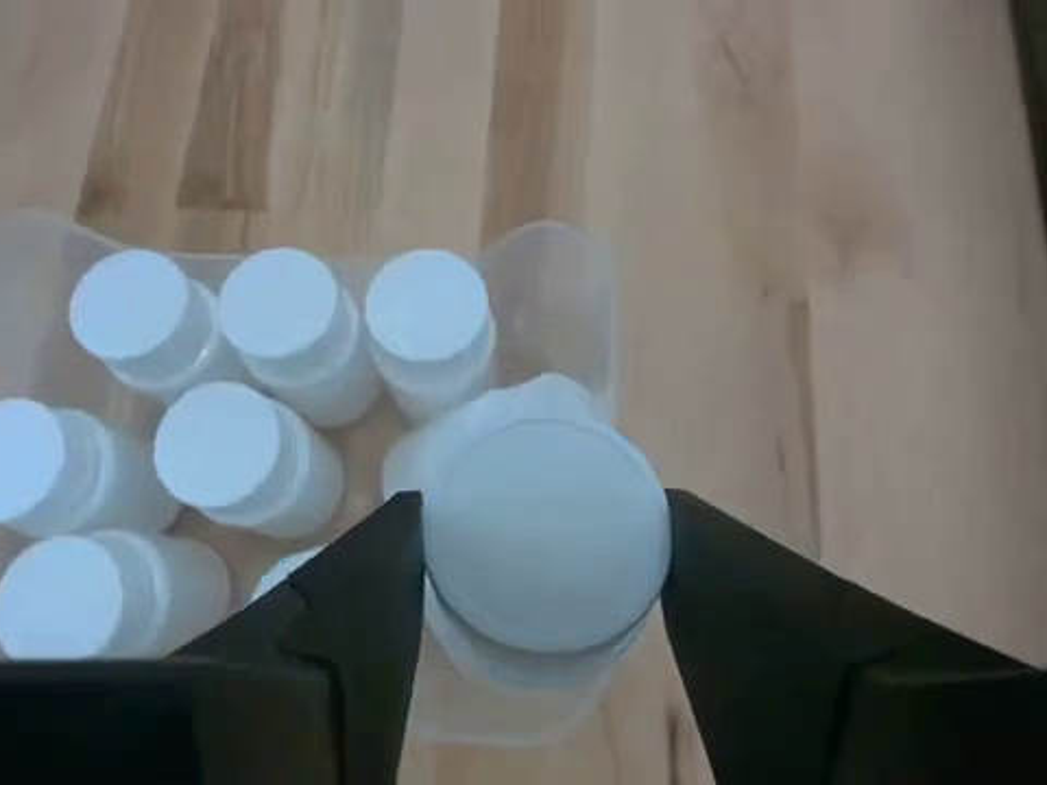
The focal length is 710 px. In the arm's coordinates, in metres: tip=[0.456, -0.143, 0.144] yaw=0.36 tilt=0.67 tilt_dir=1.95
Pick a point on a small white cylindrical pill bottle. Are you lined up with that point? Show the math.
Small white cylindrical pill bottle: pixel (542, 541)
Spot straight below the gripper: (540, 518)
Error right in the image ≈ -0.001 m
Error up in the image ≈ -0.005 m
Image right, in the arm's axes = (cos(yaw), sin(yaw)) = (cos(0.36), sin(0.36)) = (0.936, 0.352)
Image up, in the arm's axes = (-sin(yaw), cos(yaw)) = (-0.352, 0.936)
Move = error right × image right + error up × image up = -0.001 × (0.936, 0.352) + (-0.005) × (-0.352, 0.936) = (0.001, -0.005) m
New position = tip + move = (0.456, -0.143) + (0.001, -0.005) = (0.457, -0.148) m
Length of the move = √(0.001² + (-0.005)²) = 0.005 m
Lined up (within 0.02 m)? 0.005 < 0.02, so yes
